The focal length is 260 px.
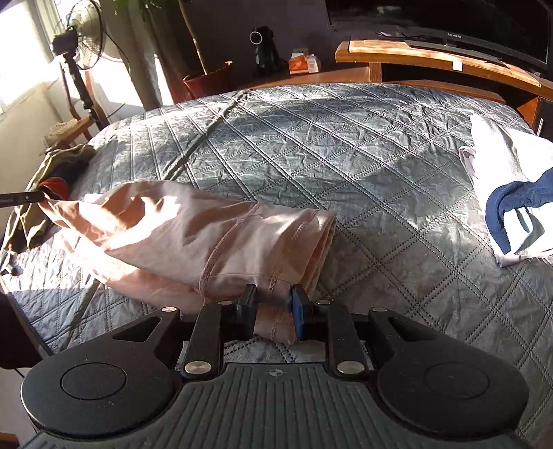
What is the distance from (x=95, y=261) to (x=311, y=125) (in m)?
0.351

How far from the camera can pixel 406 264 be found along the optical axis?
193 mm

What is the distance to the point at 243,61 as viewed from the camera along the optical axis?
1135 millimetres

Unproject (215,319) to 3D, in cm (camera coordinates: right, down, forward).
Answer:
(-2.0, 3.0, 8.2)

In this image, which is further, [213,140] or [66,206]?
[213,140]

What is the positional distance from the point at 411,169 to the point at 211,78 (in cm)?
103.1

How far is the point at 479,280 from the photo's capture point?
16.2cm

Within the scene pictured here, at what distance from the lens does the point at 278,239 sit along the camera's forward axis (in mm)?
160

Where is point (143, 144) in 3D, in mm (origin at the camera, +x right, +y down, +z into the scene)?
(-290, -194, 493)

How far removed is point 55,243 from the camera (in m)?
0.340

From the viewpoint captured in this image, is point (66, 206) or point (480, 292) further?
point (66, 206)

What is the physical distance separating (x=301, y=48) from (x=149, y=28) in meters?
0.791

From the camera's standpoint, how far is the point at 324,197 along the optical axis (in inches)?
10.34

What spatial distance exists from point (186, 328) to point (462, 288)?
199 mm

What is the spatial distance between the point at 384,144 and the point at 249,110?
0.921 ft

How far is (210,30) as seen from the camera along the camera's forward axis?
1050 mm

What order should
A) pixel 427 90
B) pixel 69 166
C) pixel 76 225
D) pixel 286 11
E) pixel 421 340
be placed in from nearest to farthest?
1. pixel 421 340
2. pixel 76 225
3. pixel 427 90
4. pixel 69 166
5. pixel 286 11

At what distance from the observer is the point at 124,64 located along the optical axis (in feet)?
3.068

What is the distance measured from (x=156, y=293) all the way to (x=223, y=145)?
271 millimetres

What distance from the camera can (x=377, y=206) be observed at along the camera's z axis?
24.1 centimetres

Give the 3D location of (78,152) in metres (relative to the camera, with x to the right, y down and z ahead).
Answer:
(-0.555, -0.224, 0.544)

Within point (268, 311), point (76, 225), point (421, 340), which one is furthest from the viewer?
point (76, 225)

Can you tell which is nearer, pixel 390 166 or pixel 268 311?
pixel 268 311
